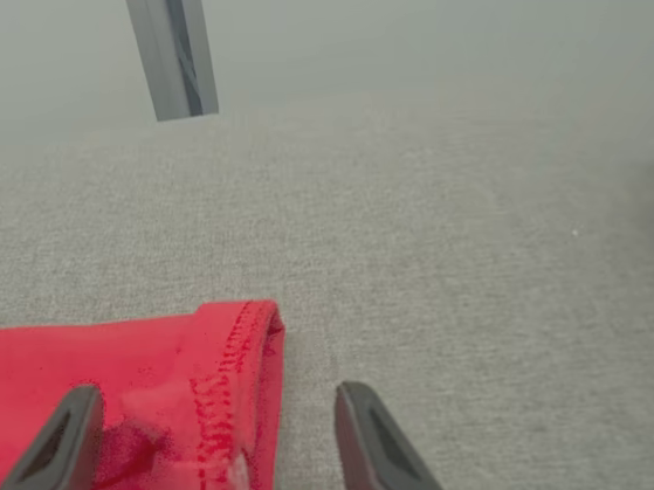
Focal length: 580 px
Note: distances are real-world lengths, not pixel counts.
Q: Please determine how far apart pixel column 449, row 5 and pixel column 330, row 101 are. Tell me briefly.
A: The distance is about 34.4 centimetres.
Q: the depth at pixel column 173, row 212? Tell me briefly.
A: Somewhere near 23.2 centimetres.
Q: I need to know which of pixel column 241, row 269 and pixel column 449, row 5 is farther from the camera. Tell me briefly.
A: Pixel column 449, row 5 is farther.
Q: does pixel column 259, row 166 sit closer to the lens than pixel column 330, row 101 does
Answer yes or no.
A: Yes
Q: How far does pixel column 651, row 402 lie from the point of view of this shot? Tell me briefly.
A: Roughly 14.8 centimetres.
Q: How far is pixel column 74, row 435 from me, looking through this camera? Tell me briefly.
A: Looks like 8.5 centimetres.
